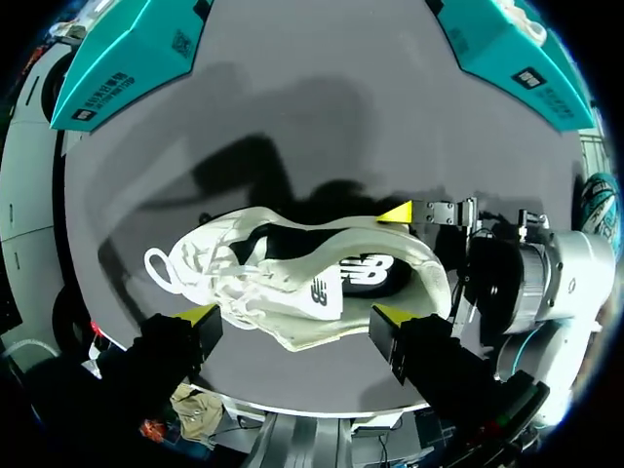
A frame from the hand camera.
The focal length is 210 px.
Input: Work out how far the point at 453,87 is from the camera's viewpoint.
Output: ~168 mm.
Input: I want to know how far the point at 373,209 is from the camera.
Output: ~216 mm.
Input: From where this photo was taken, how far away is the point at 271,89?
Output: ~202 mm.
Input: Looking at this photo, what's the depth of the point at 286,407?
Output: ~309 mm.
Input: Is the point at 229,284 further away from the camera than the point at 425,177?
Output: No.
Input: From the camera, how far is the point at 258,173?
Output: ~224 mm.
